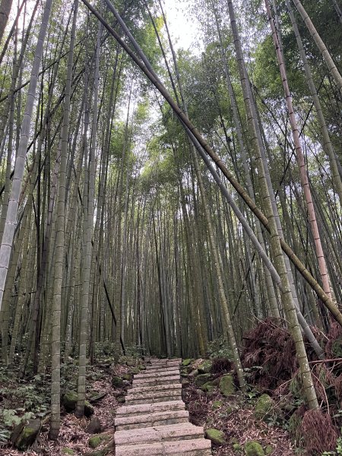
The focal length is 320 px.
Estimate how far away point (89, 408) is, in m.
3.018
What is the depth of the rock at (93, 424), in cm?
281.2
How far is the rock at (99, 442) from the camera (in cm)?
260.2
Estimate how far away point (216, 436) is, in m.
2.522
